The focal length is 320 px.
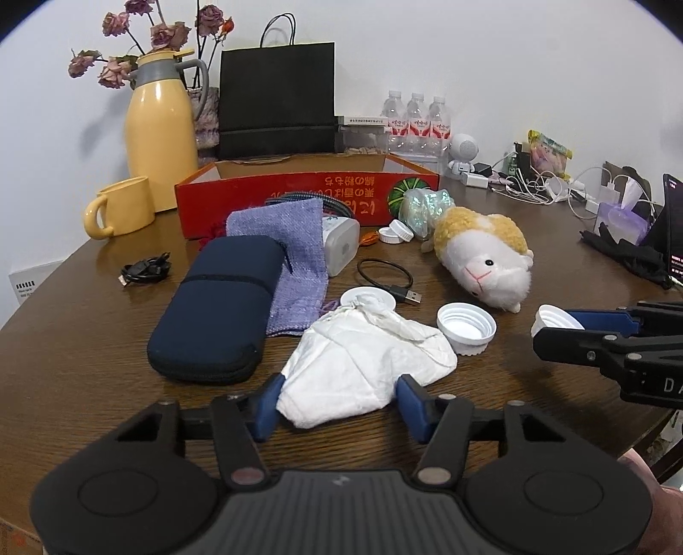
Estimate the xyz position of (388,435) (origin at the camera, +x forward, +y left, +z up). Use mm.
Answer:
(146, -22, -62)

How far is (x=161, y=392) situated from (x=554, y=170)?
3.726ft

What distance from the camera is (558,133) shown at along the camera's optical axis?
76.0 centimetres

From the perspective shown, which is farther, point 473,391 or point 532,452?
point 473,391

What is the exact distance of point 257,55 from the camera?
50.3 centimetres

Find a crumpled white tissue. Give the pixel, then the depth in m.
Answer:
(363, 359), 0.154 m

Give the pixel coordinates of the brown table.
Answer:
(86, 342)

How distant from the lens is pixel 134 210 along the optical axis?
1.317 ft

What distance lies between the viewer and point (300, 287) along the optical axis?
0.255 metres

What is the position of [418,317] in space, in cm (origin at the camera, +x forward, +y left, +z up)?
(23.1, -5.6, -0.7)

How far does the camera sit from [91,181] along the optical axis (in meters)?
0.636

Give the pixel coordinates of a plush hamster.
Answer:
(483,252)

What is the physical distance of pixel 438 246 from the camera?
0.281 metres

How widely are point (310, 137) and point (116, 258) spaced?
47.7 cm

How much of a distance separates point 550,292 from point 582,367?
4.51 inches

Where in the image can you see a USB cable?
(384, 278)

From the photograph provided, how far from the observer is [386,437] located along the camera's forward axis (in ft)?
0.474

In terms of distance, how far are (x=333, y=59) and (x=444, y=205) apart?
47.3 cm

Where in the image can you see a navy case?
[218,308]

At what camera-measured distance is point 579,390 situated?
16.3cm

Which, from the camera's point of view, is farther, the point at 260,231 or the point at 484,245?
the point at 260,231

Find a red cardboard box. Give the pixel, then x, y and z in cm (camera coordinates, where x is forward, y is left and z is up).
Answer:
[299, 182], at (34.4, 5.0, 14.5)

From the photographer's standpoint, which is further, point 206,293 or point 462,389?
point 206,293
